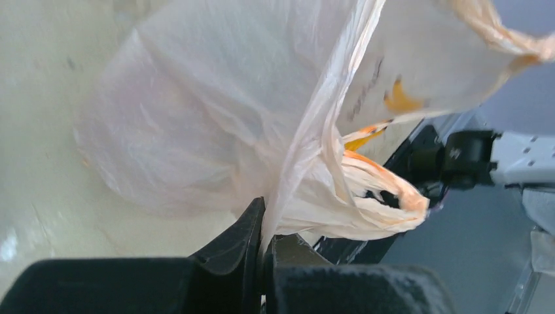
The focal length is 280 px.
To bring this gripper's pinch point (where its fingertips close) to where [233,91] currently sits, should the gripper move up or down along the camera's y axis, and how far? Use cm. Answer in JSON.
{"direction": "up", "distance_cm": 10.5}

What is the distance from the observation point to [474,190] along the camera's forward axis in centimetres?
63.9

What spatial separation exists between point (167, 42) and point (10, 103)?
16.4cm

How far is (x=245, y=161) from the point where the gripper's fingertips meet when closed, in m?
0.185

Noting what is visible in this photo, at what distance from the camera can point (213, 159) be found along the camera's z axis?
1.094 feet

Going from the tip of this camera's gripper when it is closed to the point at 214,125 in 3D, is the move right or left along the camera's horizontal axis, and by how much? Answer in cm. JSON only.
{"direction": "left", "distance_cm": 7.1}

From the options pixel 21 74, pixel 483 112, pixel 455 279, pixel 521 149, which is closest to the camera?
pixel 21 74

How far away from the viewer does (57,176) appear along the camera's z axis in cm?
28.4

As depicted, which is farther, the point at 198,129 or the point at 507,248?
the point at 507,248

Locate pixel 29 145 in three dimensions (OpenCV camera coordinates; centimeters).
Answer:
(-24.9, -1.4, 27.5)

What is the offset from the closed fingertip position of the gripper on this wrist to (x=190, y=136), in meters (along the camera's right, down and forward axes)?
(-0.100, -0.052, 0.183)

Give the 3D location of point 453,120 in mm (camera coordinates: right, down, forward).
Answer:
(379, -87, 617)

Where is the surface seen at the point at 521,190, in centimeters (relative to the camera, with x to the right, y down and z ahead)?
(64.1, 8.2, 74.4)

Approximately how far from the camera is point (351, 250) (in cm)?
45.4

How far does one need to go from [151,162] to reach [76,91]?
10.6 centimetres

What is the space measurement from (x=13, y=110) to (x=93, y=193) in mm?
106

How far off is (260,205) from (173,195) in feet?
0.760

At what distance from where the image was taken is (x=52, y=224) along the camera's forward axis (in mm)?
279

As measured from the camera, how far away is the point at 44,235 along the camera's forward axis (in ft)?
0.905

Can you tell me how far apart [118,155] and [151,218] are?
80mm

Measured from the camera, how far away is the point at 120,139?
1.019 ft

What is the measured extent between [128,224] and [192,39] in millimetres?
225

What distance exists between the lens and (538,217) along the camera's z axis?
2.481ft

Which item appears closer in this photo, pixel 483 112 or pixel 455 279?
pixel 455 279

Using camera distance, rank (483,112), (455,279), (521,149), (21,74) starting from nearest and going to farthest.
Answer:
(21,74), (521,149), (455,279), (483,112)

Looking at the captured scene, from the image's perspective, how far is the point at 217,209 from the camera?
1.164 ft

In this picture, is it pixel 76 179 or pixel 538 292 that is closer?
pixel 76 179
